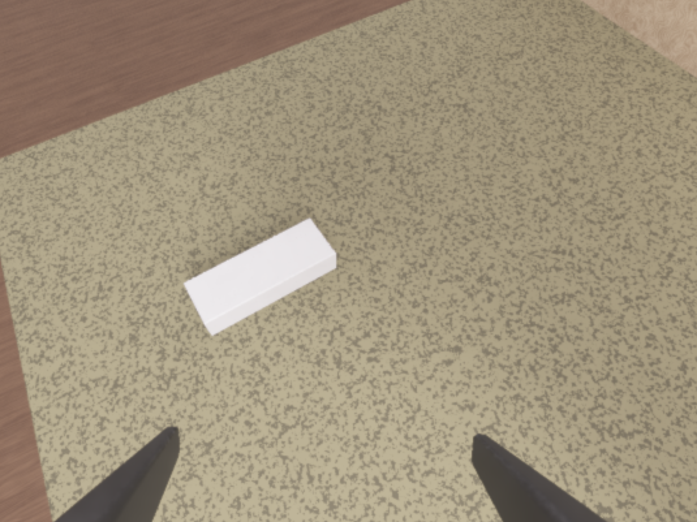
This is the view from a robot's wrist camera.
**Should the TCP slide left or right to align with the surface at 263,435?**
left

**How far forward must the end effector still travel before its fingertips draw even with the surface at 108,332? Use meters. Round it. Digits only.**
0.27

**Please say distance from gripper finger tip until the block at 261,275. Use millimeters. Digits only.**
267

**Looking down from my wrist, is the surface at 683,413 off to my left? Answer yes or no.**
no

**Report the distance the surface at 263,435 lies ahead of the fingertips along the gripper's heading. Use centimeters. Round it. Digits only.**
20

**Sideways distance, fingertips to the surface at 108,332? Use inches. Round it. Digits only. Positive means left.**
+8

